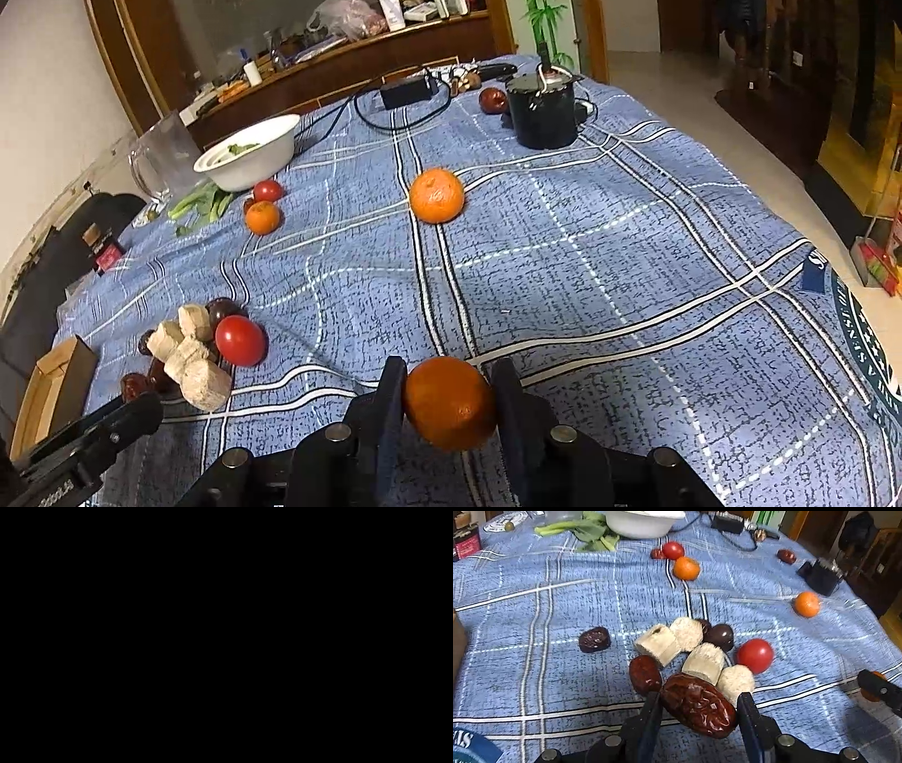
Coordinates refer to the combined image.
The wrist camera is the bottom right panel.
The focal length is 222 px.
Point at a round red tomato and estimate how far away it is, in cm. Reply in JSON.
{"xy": [754, 655], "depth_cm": 17.1}
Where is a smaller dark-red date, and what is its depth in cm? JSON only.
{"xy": [645, 672], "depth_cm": 14.5}
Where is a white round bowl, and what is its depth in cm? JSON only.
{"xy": [641, 518], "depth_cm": 27.9}
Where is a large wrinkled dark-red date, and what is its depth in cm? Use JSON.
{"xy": [698, 708], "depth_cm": 10.6}
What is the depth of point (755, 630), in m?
0.222
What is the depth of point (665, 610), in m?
0.216
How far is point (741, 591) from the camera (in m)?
0.288
